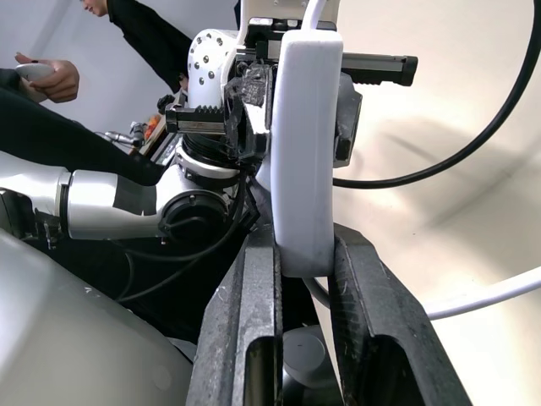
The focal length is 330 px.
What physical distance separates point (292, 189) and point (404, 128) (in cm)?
25.9

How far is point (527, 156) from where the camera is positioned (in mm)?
203

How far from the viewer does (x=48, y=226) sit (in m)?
0.292

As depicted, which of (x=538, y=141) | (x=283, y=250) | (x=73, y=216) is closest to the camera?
(x=283, y=250)

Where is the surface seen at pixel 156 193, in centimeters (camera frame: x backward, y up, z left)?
(-32.3, 0.9, 10.6)

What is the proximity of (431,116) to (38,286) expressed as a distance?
13.39 inches

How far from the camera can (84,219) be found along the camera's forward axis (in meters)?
0.299

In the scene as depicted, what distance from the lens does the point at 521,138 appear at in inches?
8.25

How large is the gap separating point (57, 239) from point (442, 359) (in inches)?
12.96

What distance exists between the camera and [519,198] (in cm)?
19.6

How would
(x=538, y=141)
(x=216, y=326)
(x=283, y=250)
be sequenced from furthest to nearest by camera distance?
(x=538, y=141) → (x=283, y=250) → (x=216, y=326)

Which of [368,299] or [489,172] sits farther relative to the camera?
[489,172]

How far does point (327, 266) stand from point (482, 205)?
17.9 centimetres

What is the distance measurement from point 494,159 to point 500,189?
0.023m

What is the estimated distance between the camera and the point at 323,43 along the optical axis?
69mm

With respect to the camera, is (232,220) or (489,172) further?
(232,220)

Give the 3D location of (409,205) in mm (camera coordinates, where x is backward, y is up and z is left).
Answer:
(-252, -2, -109)

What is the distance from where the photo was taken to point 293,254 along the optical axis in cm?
8.1

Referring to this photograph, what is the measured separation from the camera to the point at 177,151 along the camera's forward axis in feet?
1.002

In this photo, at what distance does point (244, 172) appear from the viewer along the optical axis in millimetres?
309

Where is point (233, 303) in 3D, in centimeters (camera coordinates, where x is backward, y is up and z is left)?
(-6.4, -1.9, 0.6)

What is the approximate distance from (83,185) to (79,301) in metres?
0.103

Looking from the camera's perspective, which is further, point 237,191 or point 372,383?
point 237,191
